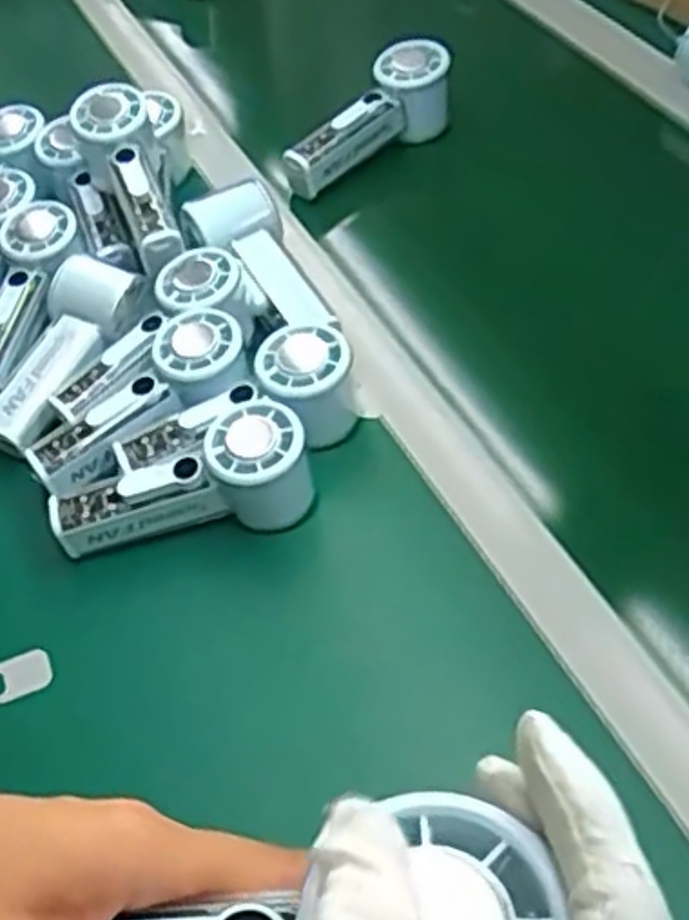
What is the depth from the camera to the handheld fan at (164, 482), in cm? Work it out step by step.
Edge pixels: (46, 500), (310, 465)
True size across the view ≈ 15.9 cm
Apparent size = √((310 − 46)² + (500 − 465)²) = 266 px
Focal length ≈ 1020 px
Distance from the camera = focal length × true size ÷ apparent size = 1020 × 15.9 ÷ 266 = 61.0 cm
